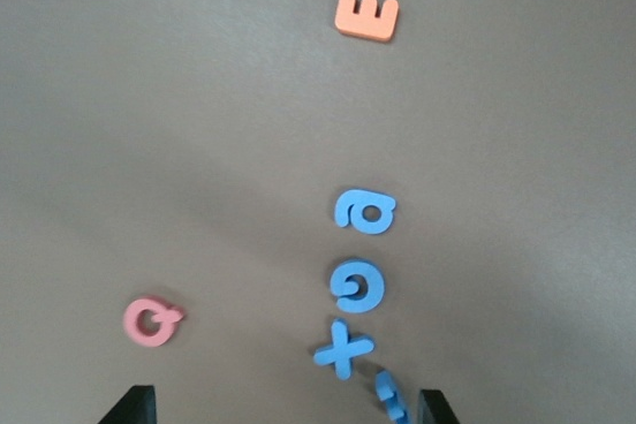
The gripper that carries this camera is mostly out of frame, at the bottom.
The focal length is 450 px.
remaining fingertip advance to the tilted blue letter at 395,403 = 97 millimeters.
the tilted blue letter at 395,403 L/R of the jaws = Right.
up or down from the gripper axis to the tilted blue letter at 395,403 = Down.
